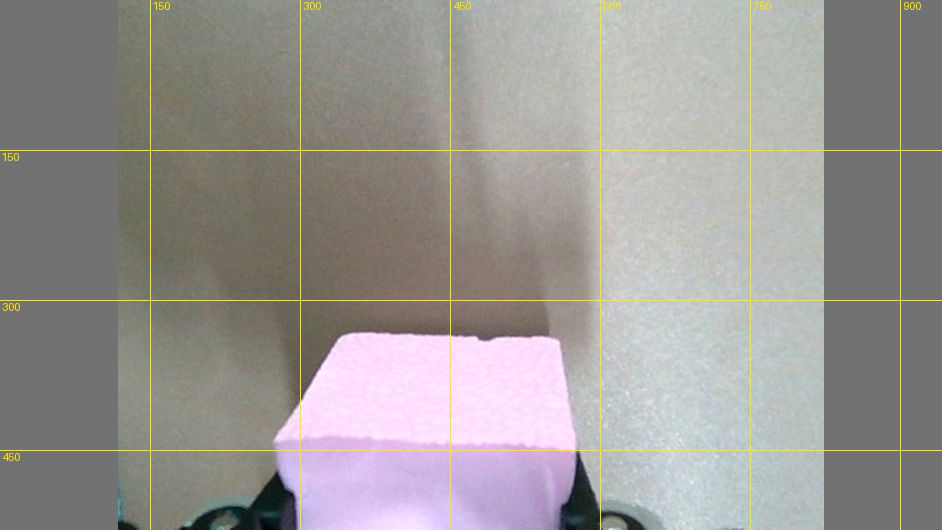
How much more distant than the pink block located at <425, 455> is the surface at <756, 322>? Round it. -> 6 centimeters.
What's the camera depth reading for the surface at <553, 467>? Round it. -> 12 centimeters.
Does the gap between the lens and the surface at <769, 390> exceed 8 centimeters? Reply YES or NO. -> YES.
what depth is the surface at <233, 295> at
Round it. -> 19 centimeters.
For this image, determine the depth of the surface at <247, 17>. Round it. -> 17 centimeters.
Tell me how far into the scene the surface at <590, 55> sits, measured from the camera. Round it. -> 17 centimeters.
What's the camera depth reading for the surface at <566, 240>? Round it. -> 18 centimeters.
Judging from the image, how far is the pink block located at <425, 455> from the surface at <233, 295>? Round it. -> 9 centimeters.
